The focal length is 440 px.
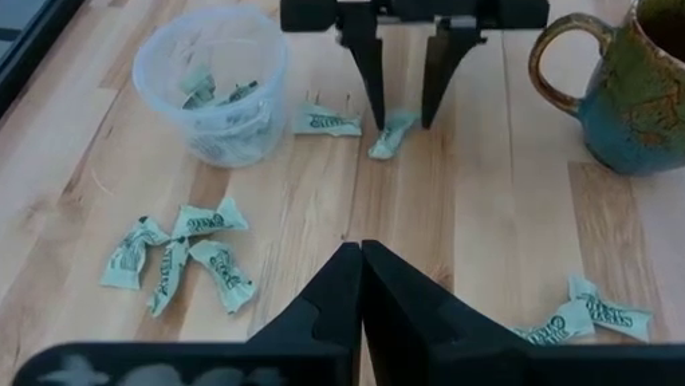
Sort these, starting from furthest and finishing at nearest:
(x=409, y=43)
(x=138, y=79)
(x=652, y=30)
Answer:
(x=409, y=43) → (x=652, y=30) → (x=138, y=79)

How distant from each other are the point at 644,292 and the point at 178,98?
0.356 metres

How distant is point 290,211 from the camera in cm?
32.4

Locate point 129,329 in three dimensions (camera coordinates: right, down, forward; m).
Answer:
(-0.140, 0.089, 0.279)

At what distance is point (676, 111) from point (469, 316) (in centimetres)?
27.5

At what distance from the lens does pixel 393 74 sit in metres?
0.397

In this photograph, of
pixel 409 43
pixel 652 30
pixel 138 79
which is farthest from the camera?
pixel 409 43

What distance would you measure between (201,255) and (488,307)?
0.196m

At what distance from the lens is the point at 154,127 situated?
1.198 ft

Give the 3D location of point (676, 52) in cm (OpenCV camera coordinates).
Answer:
(23.8, -10.0, 31.6)

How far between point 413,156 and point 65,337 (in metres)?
0.278

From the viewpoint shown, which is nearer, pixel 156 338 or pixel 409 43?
pixel 156 338

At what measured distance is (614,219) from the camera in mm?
323

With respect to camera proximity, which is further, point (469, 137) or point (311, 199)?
point (469, 137)

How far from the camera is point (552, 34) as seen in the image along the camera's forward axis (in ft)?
0.989

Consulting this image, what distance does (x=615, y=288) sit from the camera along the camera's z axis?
0.296 meters

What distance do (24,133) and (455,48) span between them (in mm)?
363

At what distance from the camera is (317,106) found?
1.209ft

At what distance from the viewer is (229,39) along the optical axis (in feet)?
1.096

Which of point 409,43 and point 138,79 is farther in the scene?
point 409,43

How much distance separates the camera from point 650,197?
1.089ft

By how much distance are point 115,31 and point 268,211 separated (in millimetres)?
273

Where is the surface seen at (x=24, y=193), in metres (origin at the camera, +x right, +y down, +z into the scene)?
(-0.252, 0.000, 0.331)
